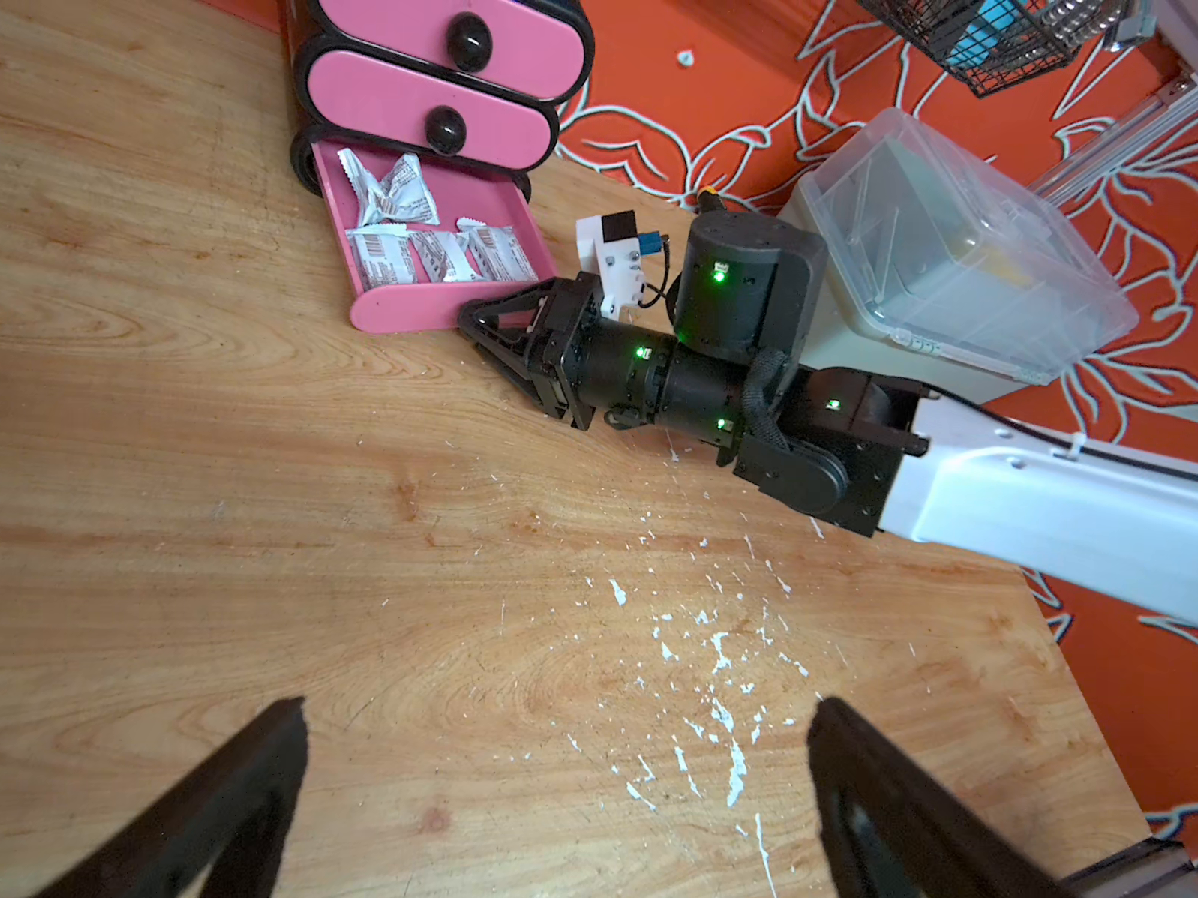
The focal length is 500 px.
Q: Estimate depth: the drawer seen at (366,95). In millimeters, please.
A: 343 millimeters or so.
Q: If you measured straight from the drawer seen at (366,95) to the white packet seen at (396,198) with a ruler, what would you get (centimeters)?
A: Approximately 6.9 centimeters.
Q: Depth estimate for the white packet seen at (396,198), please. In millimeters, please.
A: That's 399 millimeters.
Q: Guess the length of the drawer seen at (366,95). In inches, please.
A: It measures roughly 7.4 inches.
